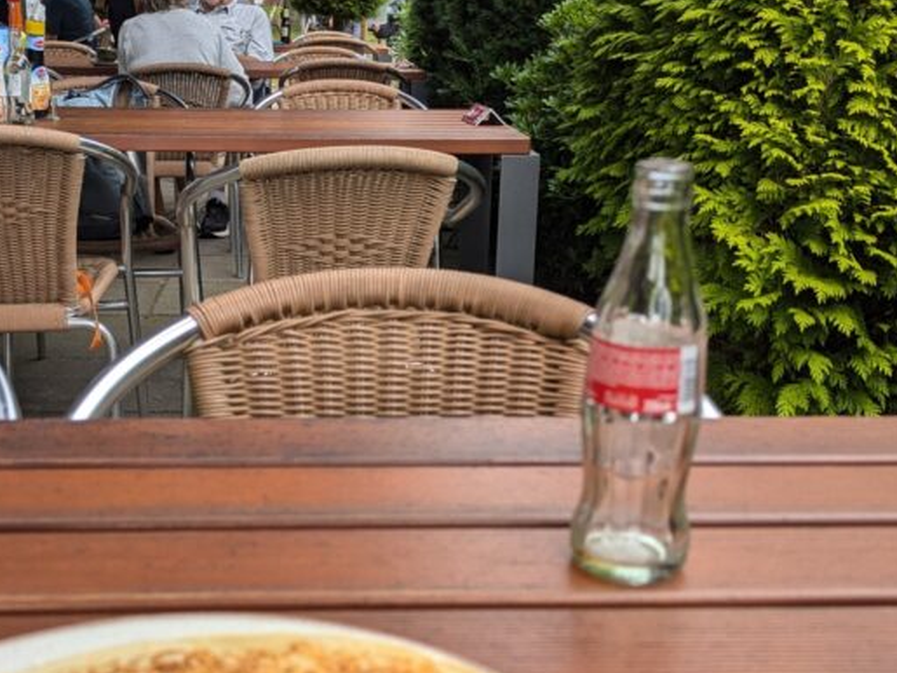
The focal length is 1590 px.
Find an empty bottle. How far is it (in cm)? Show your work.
Location: (643, 391)
Opposite edges: (626, 579), (664, 163)
Span in pixels = √((664 - 626)² + (579 - 163)²) = 418 px
Actual span ≈ 19.9 cm
Depth = focal length × actual span / span in pixels = 1590 × 19.9 / 418 = 75.7 cm
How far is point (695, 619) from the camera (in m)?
0.71
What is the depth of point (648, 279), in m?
0.75
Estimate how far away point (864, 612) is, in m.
0.72
